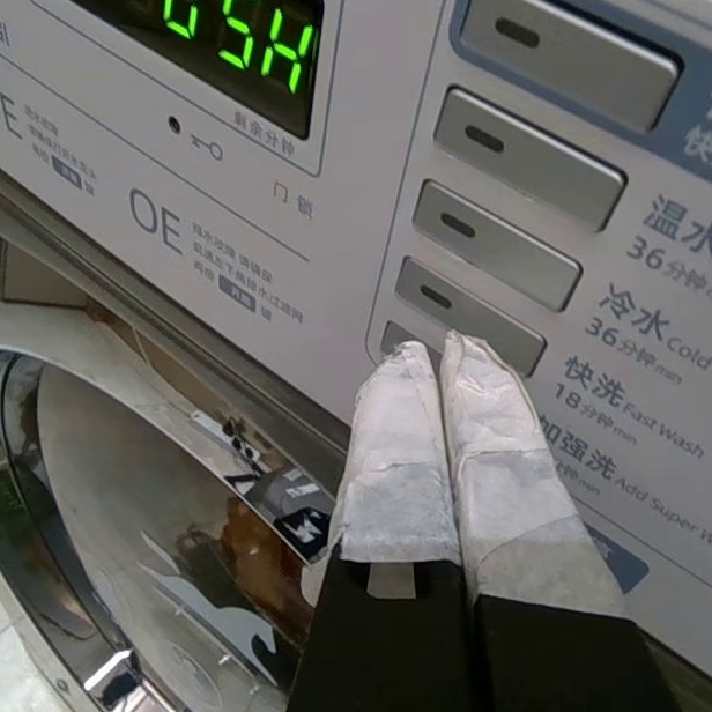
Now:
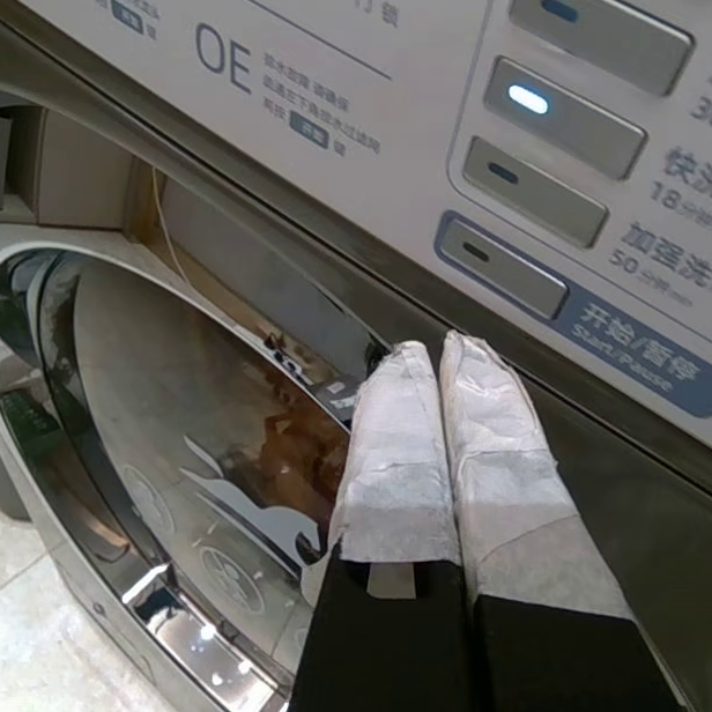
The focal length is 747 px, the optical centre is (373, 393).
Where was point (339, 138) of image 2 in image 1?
[265, 304]
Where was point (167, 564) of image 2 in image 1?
[129, 650]
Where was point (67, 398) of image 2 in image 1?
[34, 482]
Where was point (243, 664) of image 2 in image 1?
out of view
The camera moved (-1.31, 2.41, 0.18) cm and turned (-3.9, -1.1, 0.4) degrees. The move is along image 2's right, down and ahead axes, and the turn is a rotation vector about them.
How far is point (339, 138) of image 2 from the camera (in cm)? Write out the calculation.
In image 1: (265, 304)
Lens distortion: small
Without the rotation = (265, 304) rotated by (3.9, 1.1, -0.4) degrees = (278, 253)
Shift in y = 253 - 138 = 115 px
Pixels from centre = 253 - 393 = -140 px
Depth = (focal length * move down - pixels from centre * move ahead) / shift = (747 * 2.41 - (-140) * 0.18) / 115 = (1800.27 - (-25.2)) / 115 = 1825.47 / 115 = 15.9 cm
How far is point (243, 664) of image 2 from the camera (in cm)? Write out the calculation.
In image 1: out of view, so can't triangulate
Estimated depth ≈ 61.7 cm
